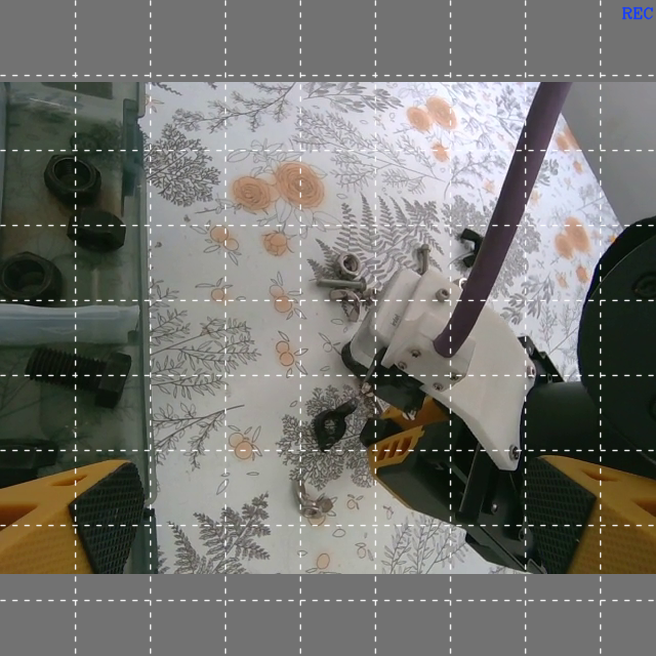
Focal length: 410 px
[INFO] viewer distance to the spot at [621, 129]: 59.0 centimetres
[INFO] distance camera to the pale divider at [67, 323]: 17.0 centimetres
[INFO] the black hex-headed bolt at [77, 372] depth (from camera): 18.5 centimetres
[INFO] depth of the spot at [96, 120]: 24.3 centimetres
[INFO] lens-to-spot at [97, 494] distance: 7.8 centimetres
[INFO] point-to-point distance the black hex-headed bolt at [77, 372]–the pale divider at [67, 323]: 2.7 centimetres
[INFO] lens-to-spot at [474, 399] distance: 15.0 centimetres
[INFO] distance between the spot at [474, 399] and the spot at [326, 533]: 14.1 centimetres
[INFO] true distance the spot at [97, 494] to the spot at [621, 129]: 77.6 centimetres
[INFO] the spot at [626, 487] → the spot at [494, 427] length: 8.2 centimetres
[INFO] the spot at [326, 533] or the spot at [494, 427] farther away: the spot at [326, 533]
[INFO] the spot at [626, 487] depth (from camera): 7.3 centimetres
